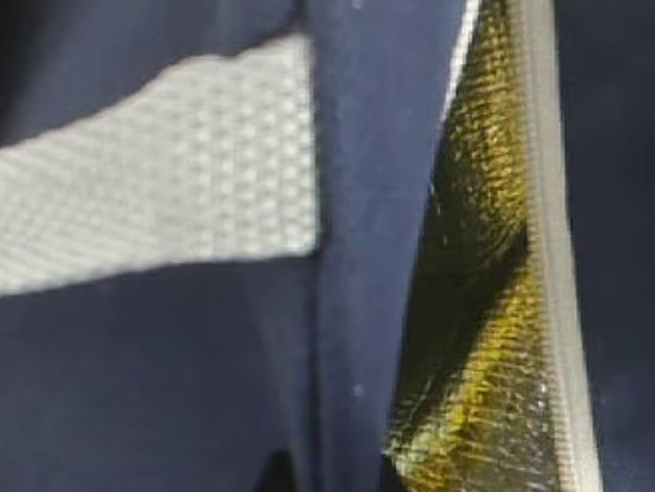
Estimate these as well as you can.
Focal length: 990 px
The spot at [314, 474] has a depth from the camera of 3.9 in.
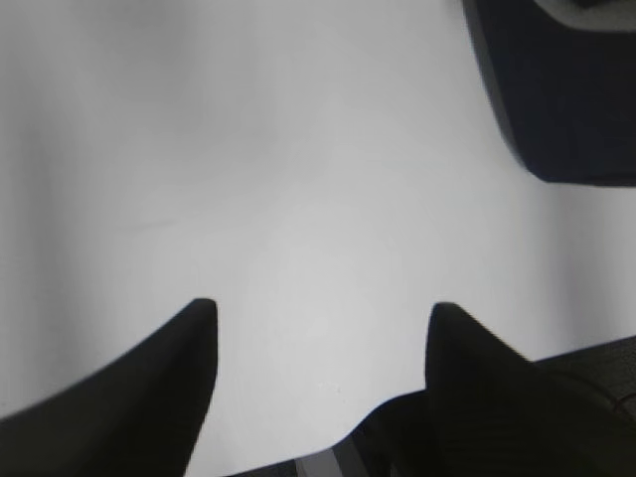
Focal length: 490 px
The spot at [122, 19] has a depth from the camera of 13.0 in.
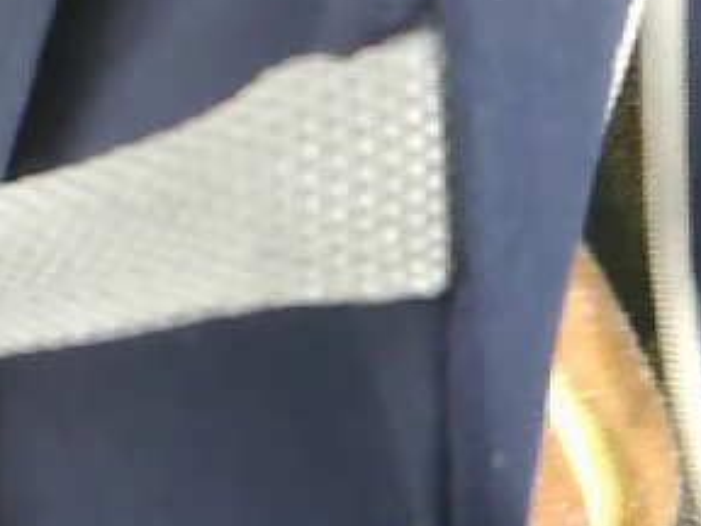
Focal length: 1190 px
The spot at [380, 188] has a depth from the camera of 3.9 in.
